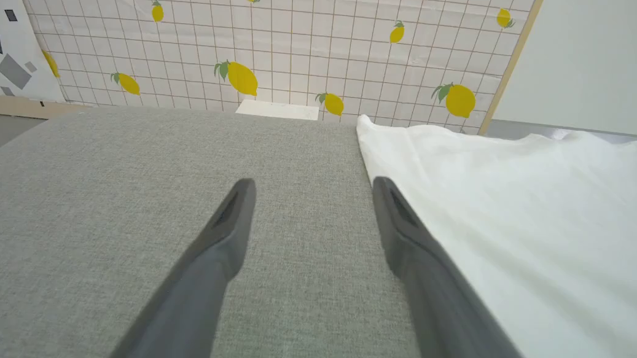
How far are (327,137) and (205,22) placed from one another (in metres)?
0.61

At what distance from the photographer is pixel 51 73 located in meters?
0.82

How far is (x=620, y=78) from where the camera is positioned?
920 mm

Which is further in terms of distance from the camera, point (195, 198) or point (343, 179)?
point (343, 179)

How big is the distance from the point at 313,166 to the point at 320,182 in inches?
0.88

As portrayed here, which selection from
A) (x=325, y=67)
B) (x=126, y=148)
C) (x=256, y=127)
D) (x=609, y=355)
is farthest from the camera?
(x=325, y=67)

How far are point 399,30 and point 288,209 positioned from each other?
0.66 metres

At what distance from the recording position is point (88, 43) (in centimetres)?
76.3

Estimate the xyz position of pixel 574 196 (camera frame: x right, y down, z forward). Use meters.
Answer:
(0.211, 0.015, 0.254)

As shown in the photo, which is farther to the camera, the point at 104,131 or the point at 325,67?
the point at 325,67

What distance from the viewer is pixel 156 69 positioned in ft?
2.64

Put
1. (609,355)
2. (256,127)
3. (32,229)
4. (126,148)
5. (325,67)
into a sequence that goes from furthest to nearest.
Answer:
(325,67) > (256,127) > (126,148) > (32,229) > (609,355)

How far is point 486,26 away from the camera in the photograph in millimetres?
695

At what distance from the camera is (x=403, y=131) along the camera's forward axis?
0.33 metres

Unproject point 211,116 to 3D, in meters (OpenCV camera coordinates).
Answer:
(-0.124, -0.072, 0.337)

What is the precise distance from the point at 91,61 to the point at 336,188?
3.055ft

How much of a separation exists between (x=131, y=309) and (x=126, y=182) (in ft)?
0.38

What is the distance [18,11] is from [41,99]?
10.67 inches

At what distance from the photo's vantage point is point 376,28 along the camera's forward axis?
71.0cm

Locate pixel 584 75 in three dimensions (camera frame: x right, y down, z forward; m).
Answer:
(0.811, -0.317, 0.920)

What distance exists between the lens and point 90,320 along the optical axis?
147 millimetres

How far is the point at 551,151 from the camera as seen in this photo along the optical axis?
30.9cm

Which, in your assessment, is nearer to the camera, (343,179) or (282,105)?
(343,179)
